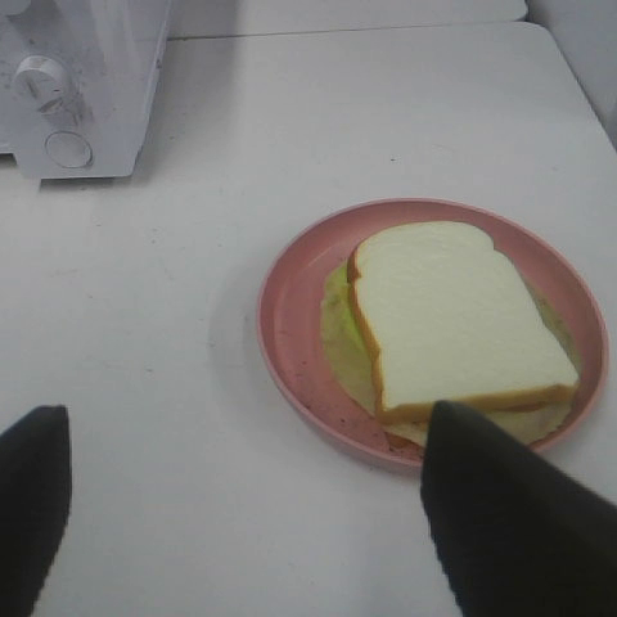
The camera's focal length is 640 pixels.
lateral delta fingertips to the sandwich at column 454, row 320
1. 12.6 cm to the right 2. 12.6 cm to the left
1. 12.6 cm to the right
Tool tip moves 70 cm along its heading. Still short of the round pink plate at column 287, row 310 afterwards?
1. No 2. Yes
1. No
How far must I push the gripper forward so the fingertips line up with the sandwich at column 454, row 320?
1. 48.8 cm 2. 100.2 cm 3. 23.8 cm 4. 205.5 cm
3. 23.8 cm
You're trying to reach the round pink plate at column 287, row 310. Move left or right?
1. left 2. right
2. right
